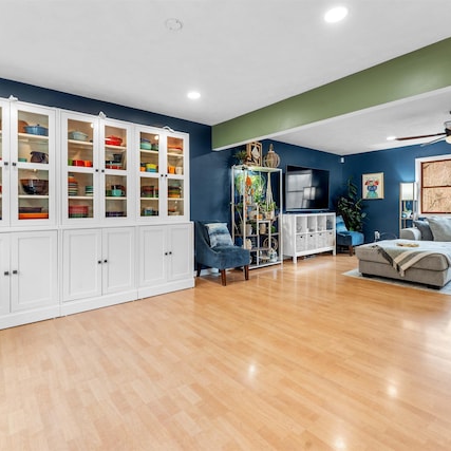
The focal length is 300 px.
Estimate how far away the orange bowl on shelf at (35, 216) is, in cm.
312.5
